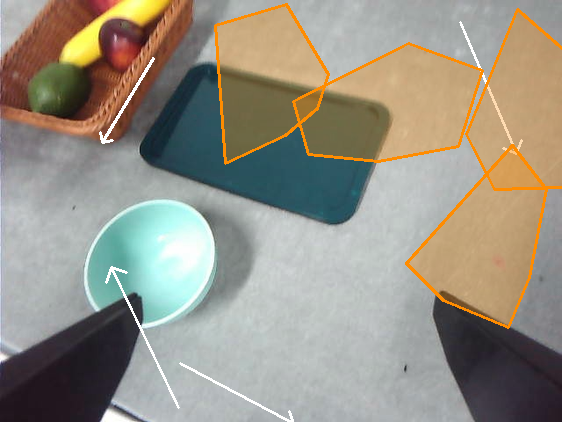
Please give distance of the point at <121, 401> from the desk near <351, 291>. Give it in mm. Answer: 233
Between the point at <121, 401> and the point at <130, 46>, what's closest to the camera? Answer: point at <121, 401>
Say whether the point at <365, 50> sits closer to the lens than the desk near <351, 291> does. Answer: No
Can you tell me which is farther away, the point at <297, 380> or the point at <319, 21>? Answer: point at <319, 21>
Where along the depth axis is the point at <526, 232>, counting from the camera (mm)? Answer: 381
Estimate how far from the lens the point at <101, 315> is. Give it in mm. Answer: 105
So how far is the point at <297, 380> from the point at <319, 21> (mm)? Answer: 451
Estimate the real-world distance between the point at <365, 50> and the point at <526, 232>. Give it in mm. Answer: 288
